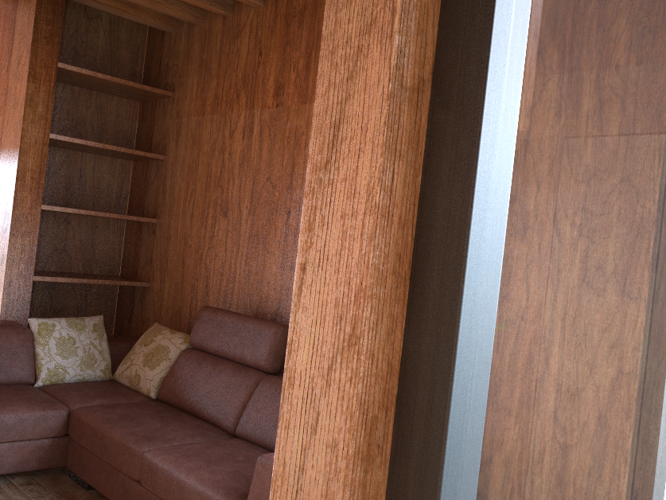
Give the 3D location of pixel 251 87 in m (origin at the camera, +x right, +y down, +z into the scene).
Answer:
(-0.42, -0.83, 3.61)

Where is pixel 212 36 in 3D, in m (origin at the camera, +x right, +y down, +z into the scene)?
(-0.67, -1.19, 3.92)

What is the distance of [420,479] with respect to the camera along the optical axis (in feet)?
2.05

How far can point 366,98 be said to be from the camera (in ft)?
2.08

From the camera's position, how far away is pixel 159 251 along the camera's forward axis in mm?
4146

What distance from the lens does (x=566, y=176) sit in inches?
22.7

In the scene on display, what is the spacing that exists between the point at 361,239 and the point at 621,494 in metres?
0.29

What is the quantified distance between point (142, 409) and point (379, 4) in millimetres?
2709

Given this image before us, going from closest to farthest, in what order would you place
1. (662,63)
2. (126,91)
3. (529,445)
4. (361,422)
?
(662,63) → (529,445) → (361,422) → (126,91)

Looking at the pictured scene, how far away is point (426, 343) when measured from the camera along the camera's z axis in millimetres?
632

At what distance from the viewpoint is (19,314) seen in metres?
3.67

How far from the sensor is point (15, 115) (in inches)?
145

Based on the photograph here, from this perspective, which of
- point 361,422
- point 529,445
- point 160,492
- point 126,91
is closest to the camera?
point 529,445

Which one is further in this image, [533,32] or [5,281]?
[5,281]

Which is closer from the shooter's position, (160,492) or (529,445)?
(529,445)

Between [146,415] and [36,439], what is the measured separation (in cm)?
46

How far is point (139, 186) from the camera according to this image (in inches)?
173

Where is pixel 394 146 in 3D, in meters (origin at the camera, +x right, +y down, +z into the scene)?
(0.05, -0.09, 0.62)

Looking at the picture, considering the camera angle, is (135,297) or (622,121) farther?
(135,297)

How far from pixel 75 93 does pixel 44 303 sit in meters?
1.27

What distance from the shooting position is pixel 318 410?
0.65 meters

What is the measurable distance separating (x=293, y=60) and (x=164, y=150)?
1201 millimetres

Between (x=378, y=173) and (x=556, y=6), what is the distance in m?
0.20
